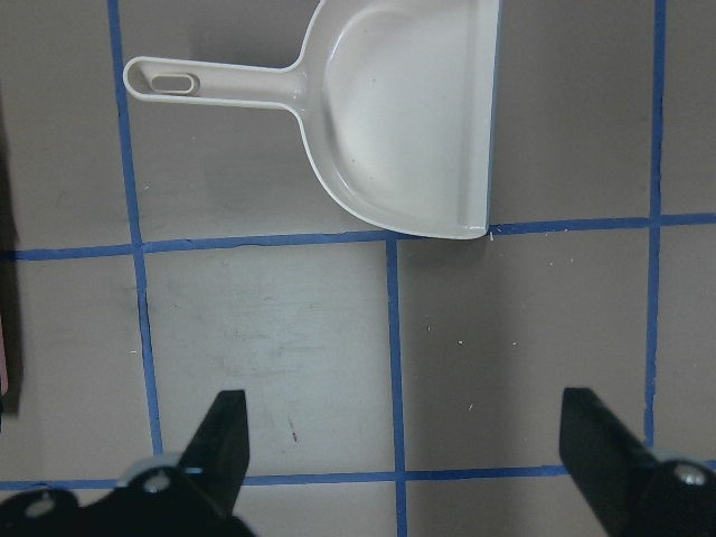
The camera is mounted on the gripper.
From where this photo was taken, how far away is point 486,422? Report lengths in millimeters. 506 millimeters
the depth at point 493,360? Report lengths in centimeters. 49.7 centimeters
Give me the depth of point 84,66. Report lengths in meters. 0.472 meters
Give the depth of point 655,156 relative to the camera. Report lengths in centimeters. 46.6 centimeters
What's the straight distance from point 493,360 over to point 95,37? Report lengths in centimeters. 47.0 centimeters
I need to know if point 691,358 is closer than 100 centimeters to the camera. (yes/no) yes
